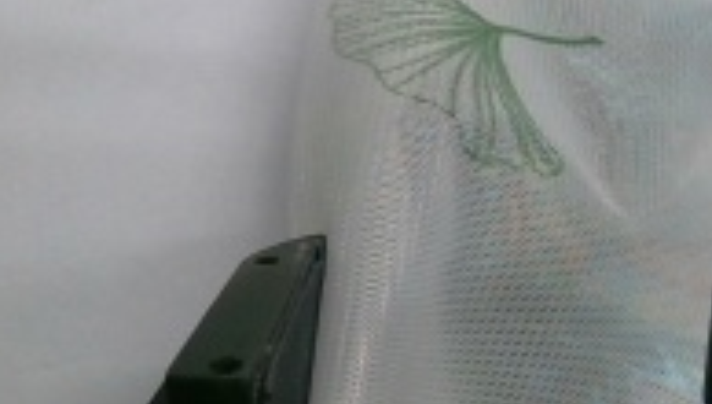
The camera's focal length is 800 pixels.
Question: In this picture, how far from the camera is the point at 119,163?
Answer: about 5.5 inches

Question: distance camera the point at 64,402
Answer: about 4.3 inches

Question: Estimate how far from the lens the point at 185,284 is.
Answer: about 5.2 inches

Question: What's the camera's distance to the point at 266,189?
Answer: about 5.7 inches

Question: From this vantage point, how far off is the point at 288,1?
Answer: about 6.8 inches

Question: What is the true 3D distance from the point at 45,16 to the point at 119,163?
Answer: about 1.2 inches

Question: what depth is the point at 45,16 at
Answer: about 5.8 inches

